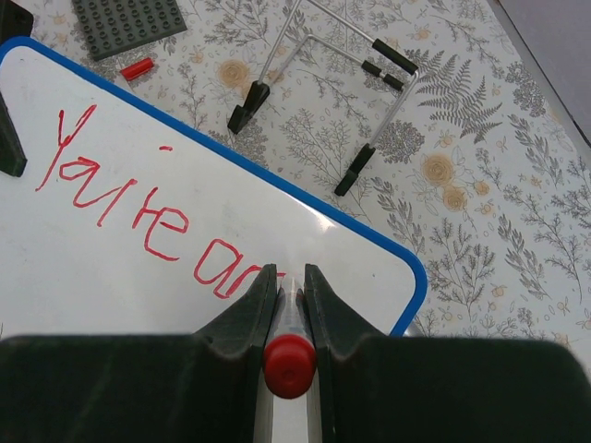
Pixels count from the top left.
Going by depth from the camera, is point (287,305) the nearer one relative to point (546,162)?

Yes.

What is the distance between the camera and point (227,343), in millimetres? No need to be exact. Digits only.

74

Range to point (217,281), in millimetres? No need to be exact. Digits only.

205

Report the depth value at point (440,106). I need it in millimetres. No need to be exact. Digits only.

467

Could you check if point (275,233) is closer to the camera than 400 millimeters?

Yes.

